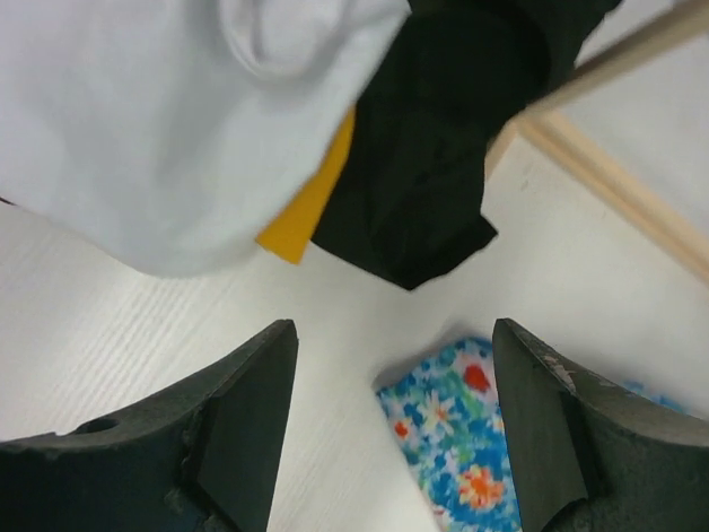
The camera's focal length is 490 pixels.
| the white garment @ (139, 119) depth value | 0.227 m |
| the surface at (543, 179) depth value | 0.434 m |
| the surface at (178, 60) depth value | 0.216 m |
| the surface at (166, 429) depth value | 0.072 m |
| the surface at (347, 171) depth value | 0.285 m |
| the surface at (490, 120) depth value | 0.294 m |
